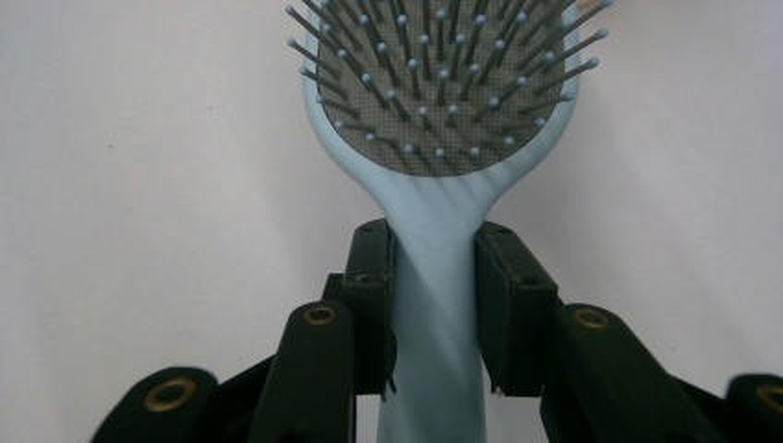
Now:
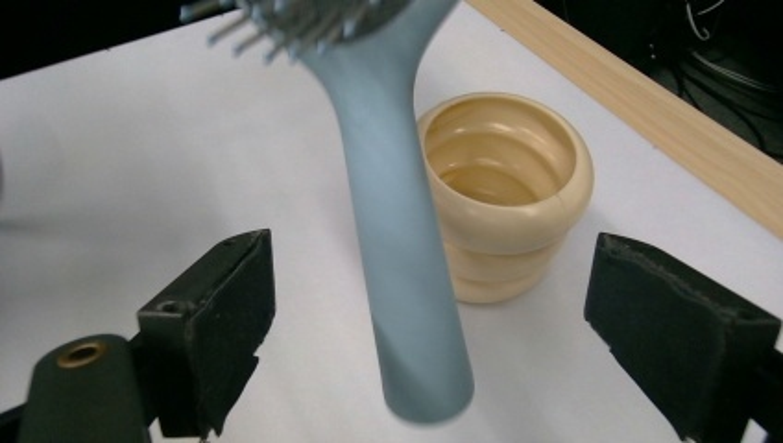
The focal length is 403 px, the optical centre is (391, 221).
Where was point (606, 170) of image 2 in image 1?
out of view
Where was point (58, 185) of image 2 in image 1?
out of view
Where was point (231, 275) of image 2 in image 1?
on the gripper
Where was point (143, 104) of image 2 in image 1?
out of view
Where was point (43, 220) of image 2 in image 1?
out of view
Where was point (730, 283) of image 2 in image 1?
out of view
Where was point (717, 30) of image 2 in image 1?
out of view
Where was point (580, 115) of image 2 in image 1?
out of view
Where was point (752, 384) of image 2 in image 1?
on the gripper
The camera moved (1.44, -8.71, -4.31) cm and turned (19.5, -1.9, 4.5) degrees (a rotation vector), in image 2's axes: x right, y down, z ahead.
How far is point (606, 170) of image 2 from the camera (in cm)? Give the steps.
Same point in image 1: out of view, so can't triangulate
Depth by eye: about 32.1 cm
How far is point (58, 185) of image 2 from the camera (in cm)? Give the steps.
Same point in image 1: out of view, so can't triangulate
Depth by eye: about 33.6 cm
